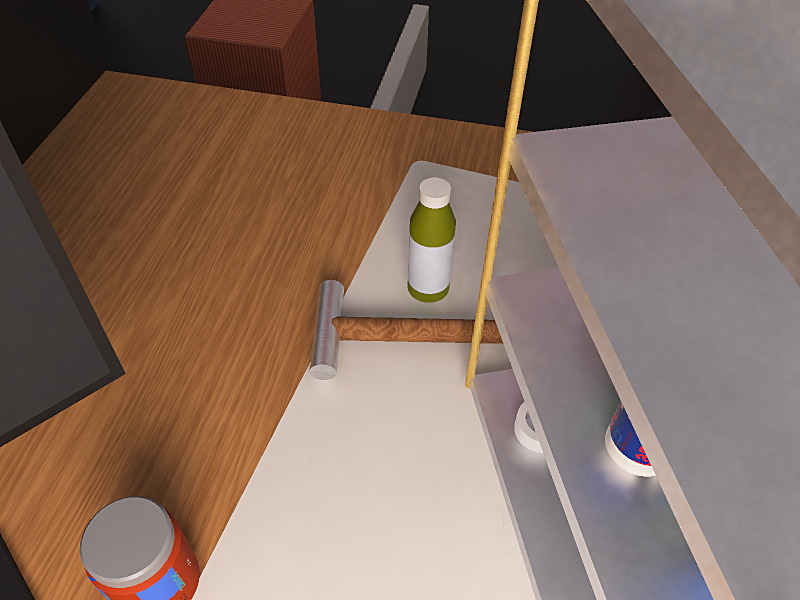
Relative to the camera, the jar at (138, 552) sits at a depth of 49.6 cm.
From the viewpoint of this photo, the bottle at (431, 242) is 70.3 cm away.
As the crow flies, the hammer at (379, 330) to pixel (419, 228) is 11.1 cm.
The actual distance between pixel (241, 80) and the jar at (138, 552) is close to 154.0 cm.
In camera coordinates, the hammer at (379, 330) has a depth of 72.0 cm.
